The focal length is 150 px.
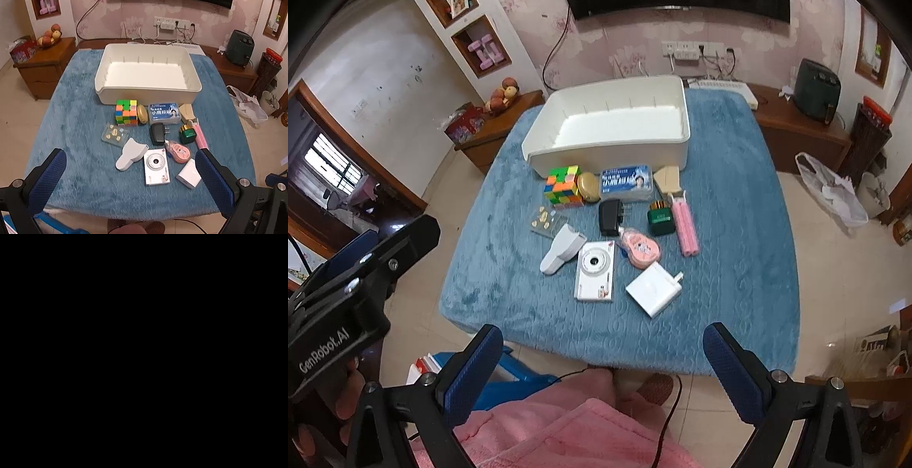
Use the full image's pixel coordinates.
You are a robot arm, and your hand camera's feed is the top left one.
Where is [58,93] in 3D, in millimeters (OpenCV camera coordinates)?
(-296, -80, 475)

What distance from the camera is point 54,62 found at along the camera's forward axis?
3.060ft

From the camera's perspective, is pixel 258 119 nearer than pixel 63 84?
No

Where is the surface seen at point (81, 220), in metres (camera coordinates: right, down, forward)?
(-0.371, 0.665, 0.753)

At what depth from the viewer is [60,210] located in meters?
0.277

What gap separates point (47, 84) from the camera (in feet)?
3.650

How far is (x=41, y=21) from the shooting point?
967 mm

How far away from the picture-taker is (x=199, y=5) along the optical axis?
100.9cm

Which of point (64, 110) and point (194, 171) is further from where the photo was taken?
point (64, 110)

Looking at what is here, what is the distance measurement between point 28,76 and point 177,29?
4.645 feet

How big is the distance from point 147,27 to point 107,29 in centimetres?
36.7

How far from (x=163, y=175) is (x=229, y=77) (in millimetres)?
1183

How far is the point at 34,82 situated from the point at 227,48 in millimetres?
1814

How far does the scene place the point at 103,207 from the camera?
291 mm

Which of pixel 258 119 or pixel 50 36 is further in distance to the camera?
pixel 258 119

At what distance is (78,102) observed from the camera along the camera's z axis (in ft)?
1.493

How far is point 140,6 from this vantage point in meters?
1.054
